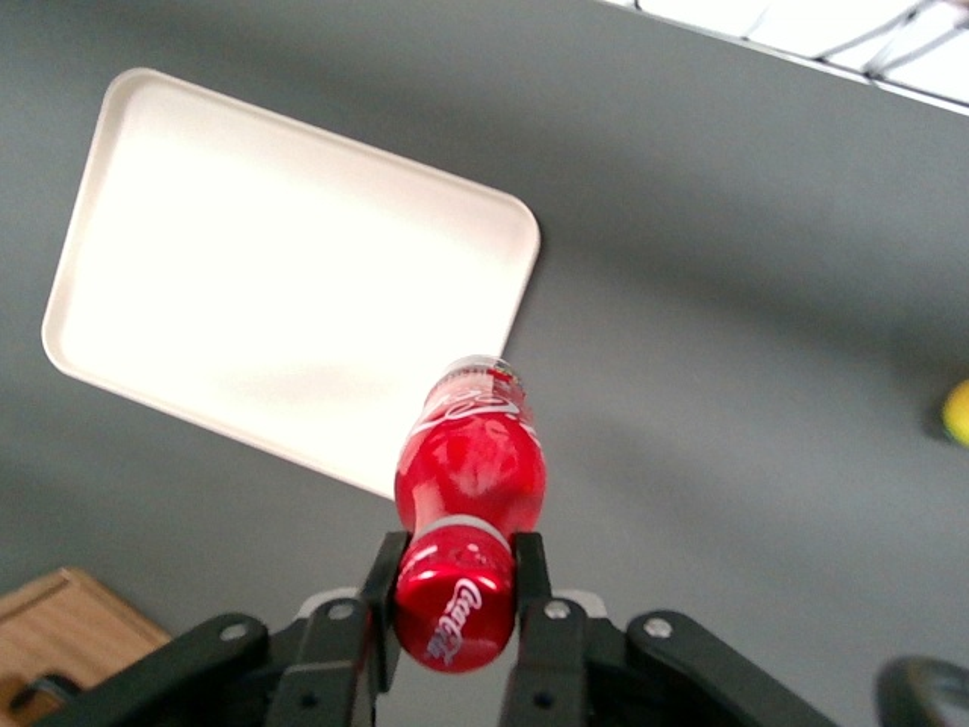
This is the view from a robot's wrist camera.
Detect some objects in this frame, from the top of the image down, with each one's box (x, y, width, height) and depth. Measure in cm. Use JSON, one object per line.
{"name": "white rectangular tray", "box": [42, 70, 497, 427], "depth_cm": 48.9}
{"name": "brown wooden box", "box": [0, 568, 170, 159], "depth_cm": 47.1}

